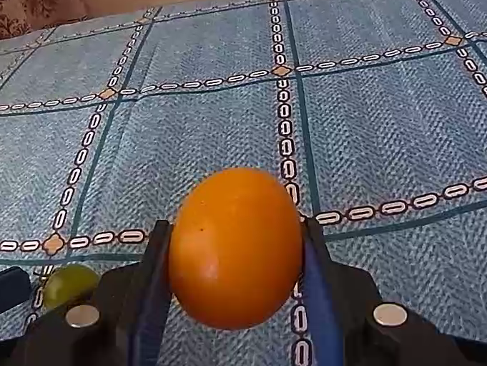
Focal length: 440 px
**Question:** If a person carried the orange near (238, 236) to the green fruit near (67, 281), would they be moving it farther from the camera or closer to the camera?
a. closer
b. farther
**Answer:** b

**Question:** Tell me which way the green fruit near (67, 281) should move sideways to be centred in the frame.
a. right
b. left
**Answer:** a

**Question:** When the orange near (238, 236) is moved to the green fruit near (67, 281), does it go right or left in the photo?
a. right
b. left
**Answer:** b

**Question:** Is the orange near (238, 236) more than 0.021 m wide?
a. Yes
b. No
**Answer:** a

